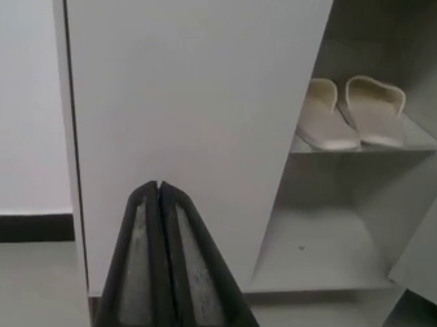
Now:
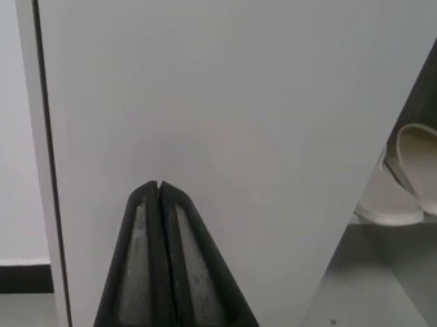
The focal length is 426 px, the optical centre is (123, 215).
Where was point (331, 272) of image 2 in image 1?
[302, 211]
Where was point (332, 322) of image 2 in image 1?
[301, 248]
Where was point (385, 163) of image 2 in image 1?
[337, 108]
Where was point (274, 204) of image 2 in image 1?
[238, 121]
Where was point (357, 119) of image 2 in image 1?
[292, 53]
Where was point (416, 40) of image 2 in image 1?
out of view
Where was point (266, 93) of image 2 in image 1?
[226, 32]
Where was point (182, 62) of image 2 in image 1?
[167, 9]
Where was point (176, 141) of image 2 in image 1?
[164, 69]
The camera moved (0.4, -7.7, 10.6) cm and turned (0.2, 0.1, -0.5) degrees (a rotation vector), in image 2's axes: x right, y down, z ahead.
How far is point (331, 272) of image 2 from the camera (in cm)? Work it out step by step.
Same point in image 1: (302, 211)
Lens distortion: small
Corrected for the turn = (302, 211) rotated by (-0.2, -0.1, 0.5) degrees = (301, 214)
Shift in y = 214 - 272 = -58 px
Pixels from centre = 214 - 215 = -1 px
Depth = (focal length * move down - pixels from centre * move ahead) / shift = (426 * (-7.7) - (-1) * 10.6) / (-58) = (-3280.2 - (-10.6)) / (-58) = -3269.6 / (-58) = 56.4 cm
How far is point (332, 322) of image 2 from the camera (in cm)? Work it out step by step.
Same point in image 1: (301, 248)
Lens distortion: small
Corrected for the turn = (301, 248) rotated by (-0.2, -0.1, 0.5) degrees = (300, 251)
Shift in y = 251 - 322 = -71 px
Pixels from centre = 251 - 215 = 36 px
Depth = (focal length * move down - pixels from centre * move ahead) / shift = (426 * (-7.7) - 36 * 10.6) / (-71) = (-3280.2 - 381.6) / (-71) = -3661.8 / (-71) = 51.6 cm
